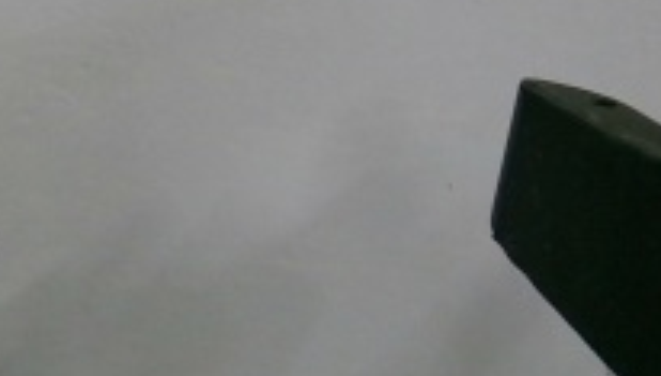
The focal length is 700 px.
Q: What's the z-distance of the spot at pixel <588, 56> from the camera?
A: Around 16.6 cm
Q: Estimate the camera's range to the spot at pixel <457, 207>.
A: Around 14.3 cm
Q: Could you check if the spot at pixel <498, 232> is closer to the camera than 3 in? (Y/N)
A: N
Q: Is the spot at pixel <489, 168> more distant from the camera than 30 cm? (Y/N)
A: N
